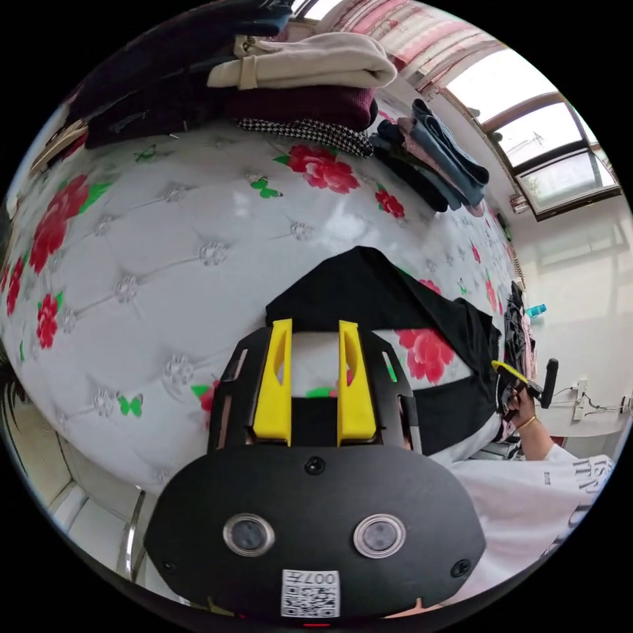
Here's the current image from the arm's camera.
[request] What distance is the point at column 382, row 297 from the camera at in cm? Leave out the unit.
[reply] 31.0
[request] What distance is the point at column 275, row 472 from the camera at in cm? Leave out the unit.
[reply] 4.4
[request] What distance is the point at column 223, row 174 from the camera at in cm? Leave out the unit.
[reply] 22.9
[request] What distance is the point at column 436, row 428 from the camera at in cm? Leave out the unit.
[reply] 33.1
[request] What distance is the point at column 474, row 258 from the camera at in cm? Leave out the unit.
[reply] 57.0
